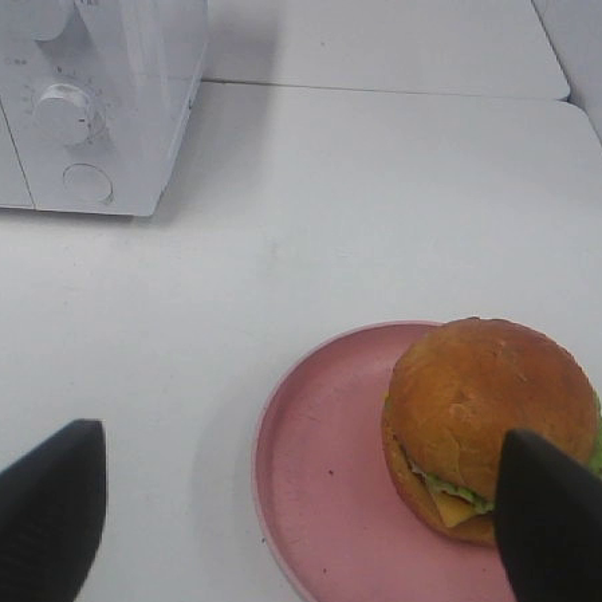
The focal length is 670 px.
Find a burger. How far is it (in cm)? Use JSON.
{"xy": [490, 424], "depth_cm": 30.1}
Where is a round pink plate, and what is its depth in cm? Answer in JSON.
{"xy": [323, 515], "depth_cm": 36.4}
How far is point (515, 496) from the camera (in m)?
0.114
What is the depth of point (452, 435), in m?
0.308
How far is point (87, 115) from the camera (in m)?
0.450
